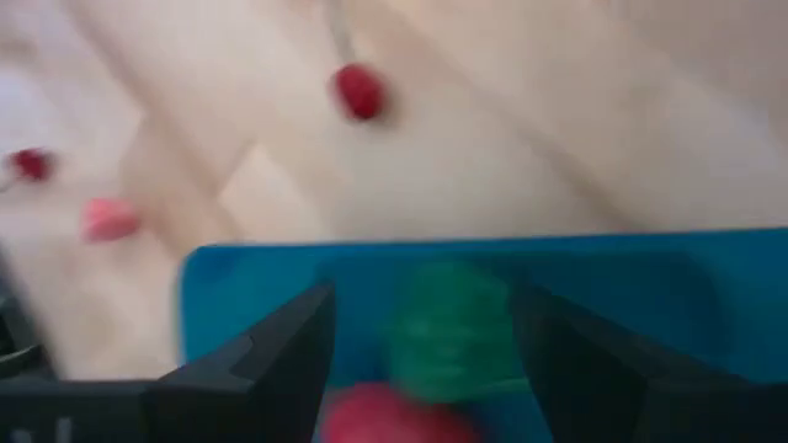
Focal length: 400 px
What depth would a depth sensor at the camera report for the blue container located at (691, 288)?
Answer: ~12.4 cm
Homework: given the wrist camera view, must the robot's hand move up or down to point directly at the red toy fruit located at (373, 416)?
Answer: down
is the red toy fruit located at (373, 416) on the gripper's right side
True or false?
Answer: false
